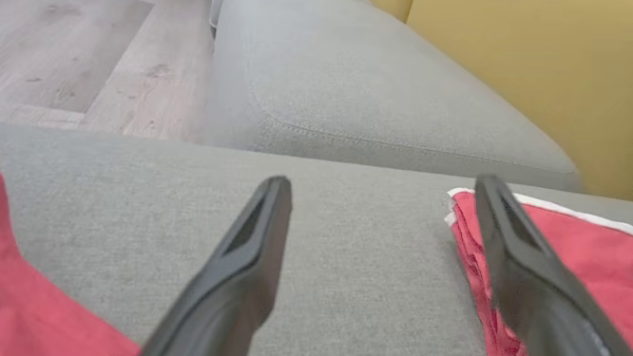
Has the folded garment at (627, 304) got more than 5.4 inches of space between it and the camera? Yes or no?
yes
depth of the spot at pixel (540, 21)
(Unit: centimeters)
Estimated at 90.9 centimeters.
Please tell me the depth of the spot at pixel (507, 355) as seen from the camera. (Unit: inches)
Depth: 8.8 inches.
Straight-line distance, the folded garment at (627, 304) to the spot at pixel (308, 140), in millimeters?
Just about 389 millimeters.
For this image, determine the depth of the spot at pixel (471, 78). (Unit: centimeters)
I'd say 95.6 centimeters.
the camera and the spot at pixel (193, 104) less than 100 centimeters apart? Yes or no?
no
